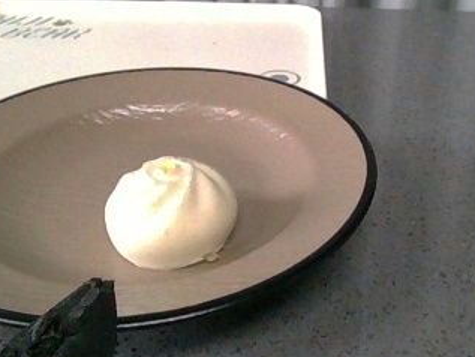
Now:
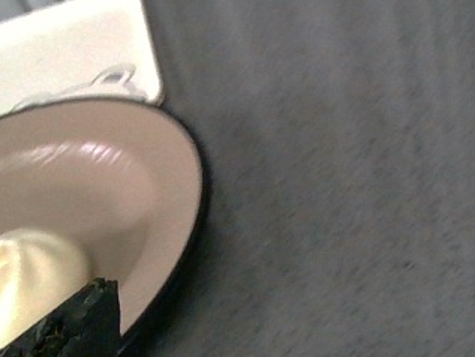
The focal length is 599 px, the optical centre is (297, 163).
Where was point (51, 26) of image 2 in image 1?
[234, 19]
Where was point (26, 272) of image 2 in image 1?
[191, 194]
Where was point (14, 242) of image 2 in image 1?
[188, 166]
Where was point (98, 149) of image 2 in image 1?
[267, 124]
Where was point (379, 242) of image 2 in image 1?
out of view
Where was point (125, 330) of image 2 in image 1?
[270, 276]
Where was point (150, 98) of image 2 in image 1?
hidden
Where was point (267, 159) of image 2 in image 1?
[410, 194]
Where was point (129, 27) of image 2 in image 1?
[304, 43]
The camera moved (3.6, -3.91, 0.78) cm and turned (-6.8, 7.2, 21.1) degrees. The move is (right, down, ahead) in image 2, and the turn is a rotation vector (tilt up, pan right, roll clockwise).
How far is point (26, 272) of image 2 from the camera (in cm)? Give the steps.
Match in image 1: (191, 194)
Lens distortion: small
Corrected for the turn = (191, 194) rotated by (6.8, -7.2, -21.1) degrees = (119, 175)
Shift in y = 175 - 272 = -97 px
Pixels from centre = 175 - 163 = 12 px
Depth = (focal length * move down - pixels from centre * move ahead) / shift = (599 * (-3.91) - 12 * 0.78) / (-97) = (-2342.09 - 9.36) / (-97) = -2351.45 / (-97) = 24.2 cm
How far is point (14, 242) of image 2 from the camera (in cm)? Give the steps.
Match in image 1: (188, 166)
Lens distortion: small
Corrected for the turn = (188, 166) rotated by (6.8, -7.2, -21.1) degrees = (105, 150)
Shift in y = 150 - 242 = -92 px
Pixels from centre = 150 - 163 = -13 px
Depth = (focal length * move down - pixels from centre * move ahead) / shift = (599 * (-3.91) - (-13) * 0.78) / (-92) = (-2342.09 - (-10.14)) / (-92) = -2331.95 / (-92) = 25.3 cm
